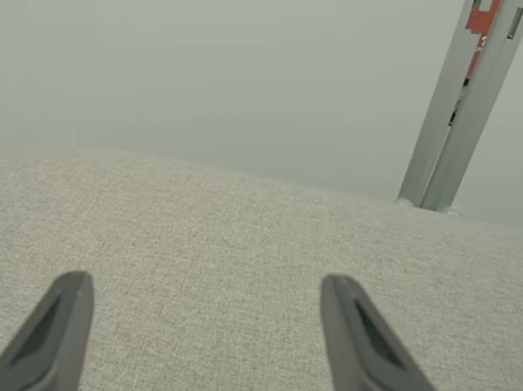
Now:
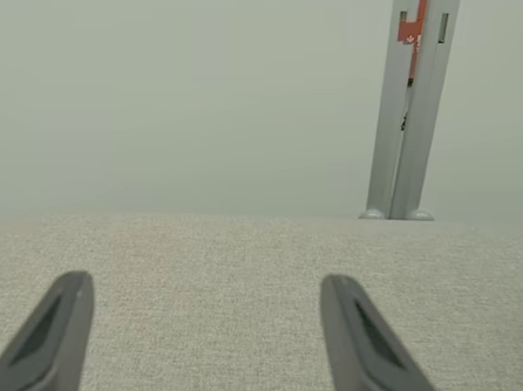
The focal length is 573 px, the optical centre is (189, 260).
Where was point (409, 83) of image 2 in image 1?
[467, 79]
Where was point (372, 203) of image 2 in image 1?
[405, 191]
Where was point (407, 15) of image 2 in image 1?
[480, 4]
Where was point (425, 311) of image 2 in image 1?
[462, 307]
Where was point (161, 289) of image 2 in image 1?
[192, 239]
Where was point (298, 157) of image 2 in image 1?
[340, 133]
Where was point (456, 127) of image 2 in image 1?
[508, 129]
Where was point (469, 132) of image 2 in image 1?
[520, 138]
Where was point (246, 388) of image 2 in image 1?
[271, 352]
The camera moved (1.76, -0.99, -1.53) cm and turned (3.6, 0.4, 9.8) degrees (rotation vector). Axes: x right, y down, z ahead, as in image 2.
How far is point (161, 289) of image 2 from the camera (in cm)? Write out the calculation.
In image 1: (192, 239)
Lens distortion: small
Without the rotation = (192, 239) rotated by (-3.6, -0.4, -9.8) degrees = (187, 275)
Parallax in x = 187 - 161 = 26 px
Pixels from centre = 187 - 189 = -2 px
Depth = (focal length * move right - pixels from centre * move ahead) / parallax = (573 * 1.76 - (-2) * (-1.53)) / 26 = (1008.48 - 3.06) / 26 = 1005.42 / 26 = 38.7 cm
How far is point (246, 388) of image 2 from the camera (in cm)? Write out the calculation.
In image 1: (271, 352)
Lens distortion: small
Without the rotation = (271, 352) rotated by (-3.6, -0.4, -9.8) degrees = (286, 374)
Parallax in x = 286 - 246 = 40 px
Pixels from centre = 286 - 189 = 97 px
Depth = (focal length * move right - pixels from centre * move ahead) / parallax = (573 * 1.76 - 97 * (-1.53)) / 40 = (1008.48 - (-148.41)) / 40 = 1156.89 / 40 = 28.9 cm
